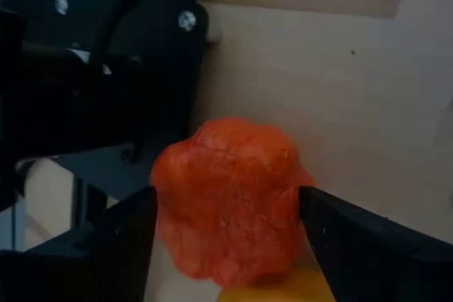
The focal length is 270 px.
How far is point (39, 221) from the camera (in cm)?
32.6
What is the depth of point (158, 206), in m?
0.117
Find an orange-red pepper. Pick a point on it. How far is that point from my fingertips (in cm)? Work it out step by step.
Where the fingertips would meet: pixel (231, 201), depth ~ 11.0 cm
Orange-red pepper: pixel (225, 209), depth ~ 11.1 cm
Forward = object depth - fingertip depth = 11.1 - 11.0 = 0.1 cm
Right of the fingertips ~ -0.3 cm
Down from the fingertips ~ 0.4 cm
Straight-line distance = sqrt(forward**2 + right**2 + down**2) = sqrt(0.1**2 + (-0.3)**2 + 0.4**2) = 0.5 cm
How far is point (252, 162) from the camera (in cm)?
10.5
